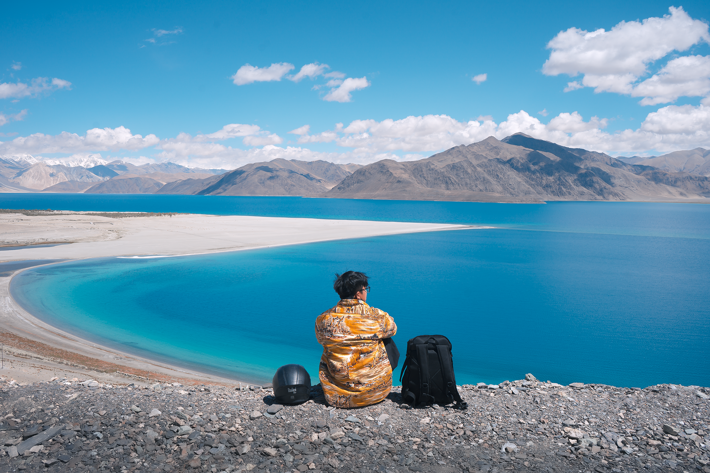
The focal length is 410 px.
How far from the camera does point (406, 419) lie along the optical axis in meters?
5.88

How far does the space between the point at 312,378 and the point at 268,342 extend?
421 cm

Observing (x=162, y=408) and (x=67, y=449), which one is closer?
(x=67, y=449)

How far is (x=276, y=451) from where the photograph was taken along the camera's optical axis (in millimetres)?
5133

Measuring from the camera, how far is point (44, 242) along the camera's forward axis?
40.5 meters

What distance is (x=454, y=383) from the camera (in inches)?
248

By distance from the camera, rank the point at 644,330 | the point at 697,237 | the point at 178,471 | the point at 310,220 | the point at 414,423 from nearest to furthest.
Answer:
the point at 178,471 → the point at 414,423 → the point at 644,330 → the point at 697,237 → the point at 310,220

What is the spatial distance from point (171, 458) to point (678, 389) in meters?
8.42

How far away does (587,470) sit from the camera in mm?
4781

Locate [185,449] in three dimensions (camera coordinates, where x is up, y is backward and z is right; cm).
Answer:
(-265, -513, -210)

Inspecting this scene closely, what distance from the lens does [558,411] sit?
619 cm

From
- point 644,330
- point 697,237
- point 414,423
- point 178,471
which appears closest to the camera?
point 178,471

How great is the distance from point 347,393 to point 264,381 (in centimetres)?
694

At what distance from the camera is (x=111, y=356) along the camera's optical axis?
516 inches

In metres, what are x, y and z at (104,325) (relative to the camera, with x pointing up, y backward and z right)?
(-3.74, -17.31, -10.50)

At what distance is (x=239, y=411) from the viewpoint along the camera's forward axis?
6105 millimetres

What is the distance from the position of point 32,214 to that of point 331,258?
196 ft

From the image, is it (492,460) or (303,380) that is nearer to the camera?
(492,460)

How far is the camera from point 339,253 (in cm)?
3953

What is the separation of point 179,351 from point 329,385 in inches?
421

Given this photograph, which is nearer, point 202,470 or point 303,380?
point 202,470

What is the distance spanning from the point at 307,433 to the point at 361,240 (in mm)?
44696

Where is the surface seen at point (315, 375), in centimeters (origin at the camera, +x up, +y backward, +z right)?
(-446, -1320, -126)
